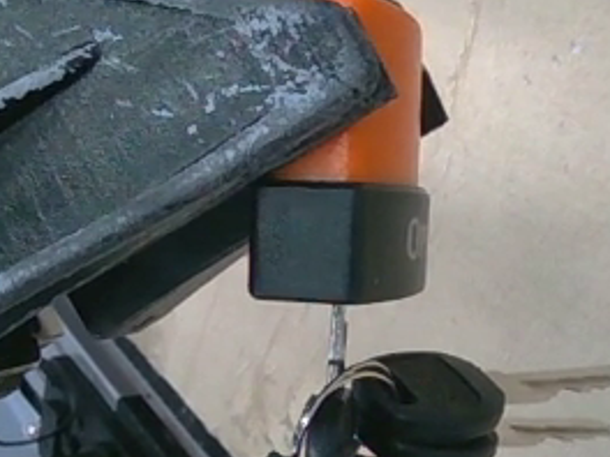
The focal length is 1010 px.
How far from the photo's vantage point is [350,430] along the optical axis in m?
0.142

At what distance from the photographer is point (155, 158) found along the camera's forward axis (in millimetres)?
129

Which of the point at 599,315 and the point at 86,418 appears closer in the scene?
the point at 599,315

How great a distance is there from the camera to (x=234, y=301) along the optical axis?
42.9 centimetres

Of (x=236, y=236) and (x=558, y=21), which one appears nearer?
(x=236, y=236)

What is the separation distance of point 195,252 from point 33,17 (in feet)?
0.188

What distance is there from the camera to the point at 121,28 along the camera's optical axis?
5.11 inches

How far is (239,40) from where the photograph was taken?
0.126 metres

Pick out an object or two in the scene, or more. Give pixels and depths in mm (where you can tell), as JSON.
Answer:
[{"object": "padlock", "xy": [384, 116], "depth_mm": 132}, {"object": "thin key blade", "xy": [333, 331]}]

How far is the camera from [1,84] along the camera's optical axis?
133mm

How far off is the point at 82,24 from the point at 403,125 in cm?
4.4

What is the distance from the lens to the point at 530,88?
0.290 meters

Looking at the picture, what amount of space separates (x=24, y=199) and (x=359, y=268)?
0.045 meters

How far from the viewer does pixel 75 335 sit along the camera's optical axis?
0.550m

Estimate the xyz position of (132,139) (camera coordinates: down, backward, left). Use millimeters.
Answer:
(-11, -129, 22)

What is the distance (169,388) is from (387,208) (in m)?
0.364

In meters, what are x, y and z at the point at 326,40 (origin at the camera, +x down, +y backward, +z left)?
(-0.023, -0.124, -0.003)

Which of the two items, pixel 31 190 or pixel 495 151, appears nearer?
pixel 31 190
